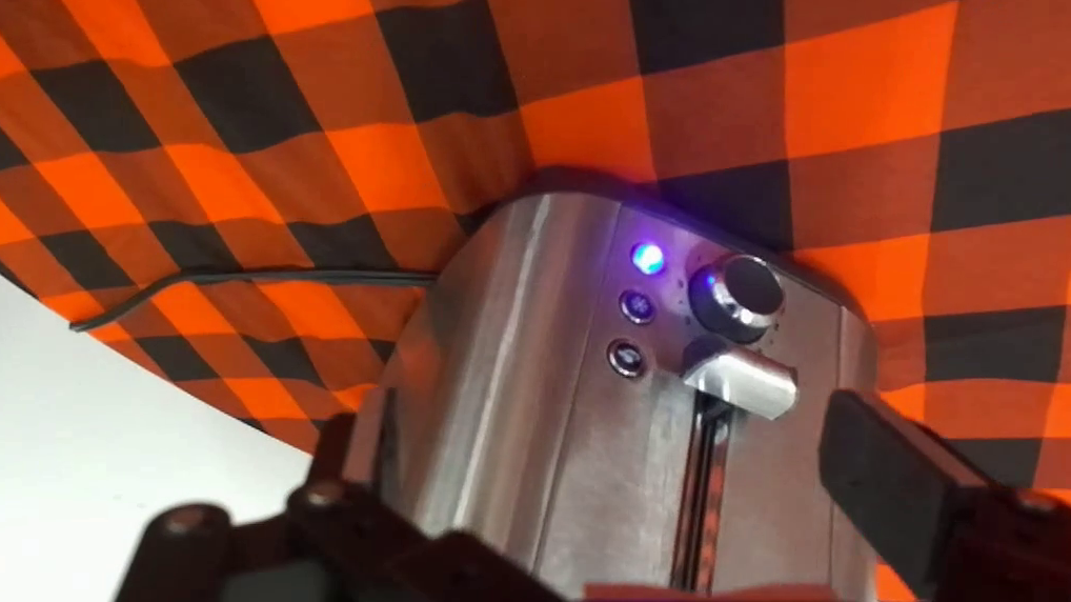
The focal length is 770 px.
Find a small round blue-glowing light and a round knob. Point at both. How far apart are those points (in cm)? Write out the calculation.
Small round blue-glowing light: pixel (649, 258), depth: about 22.4 cm
Round knob: pixel (733, 287), depth: about 21.1 cm
Gap in the image plane: about 2.2 cm
Depth gap = 22.4 - 21.1 = 1.3 cm
Distance = sqrt(gap in the image plane^2 + depth gap^2) = sqrt(2.2^2 + 1.3^2) = 2.6 cm
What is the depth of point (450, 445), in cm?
19.5
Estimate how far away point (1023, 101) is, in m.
0.20
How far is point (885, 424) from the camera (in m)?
0.14
